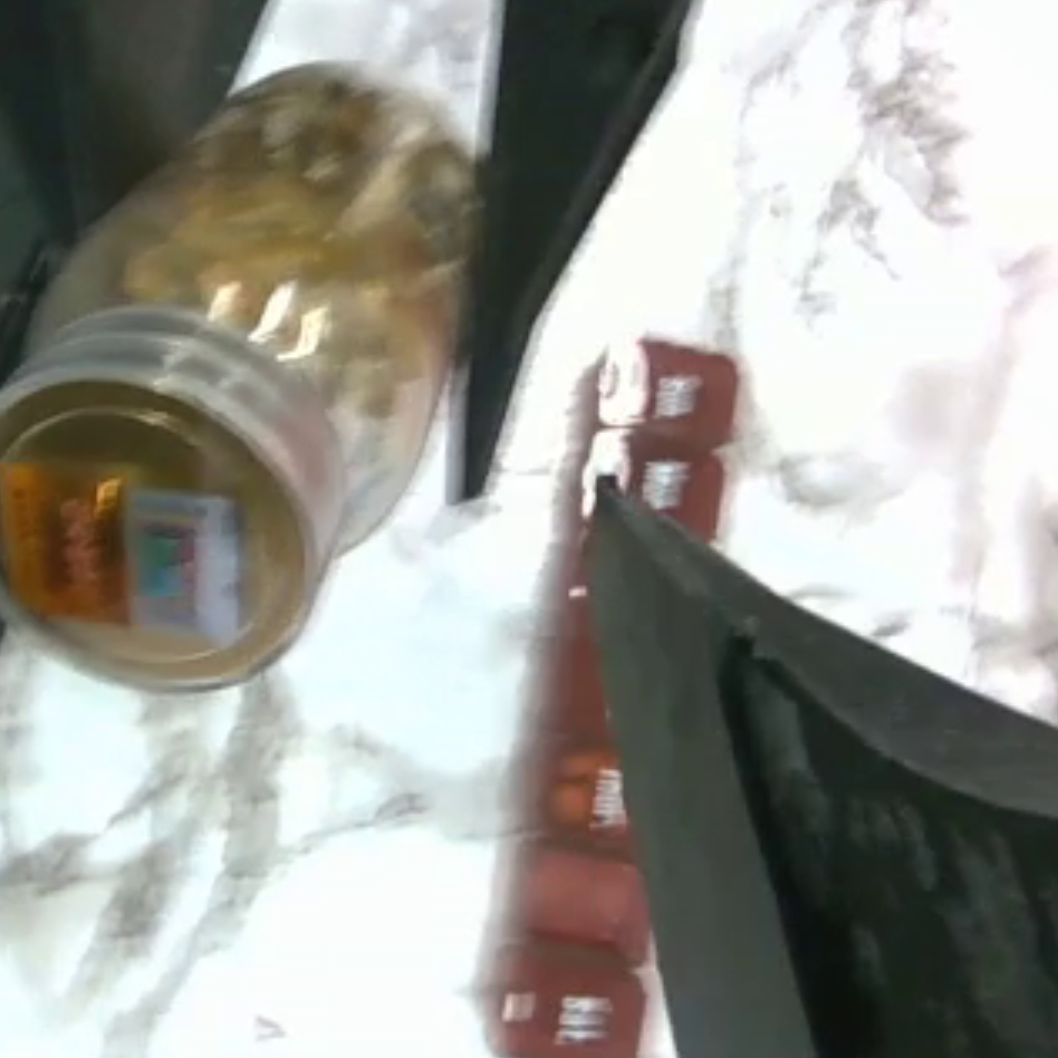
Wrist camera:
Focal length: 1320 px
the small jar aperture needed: 1.9 in
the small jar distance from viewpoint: 4.9 in
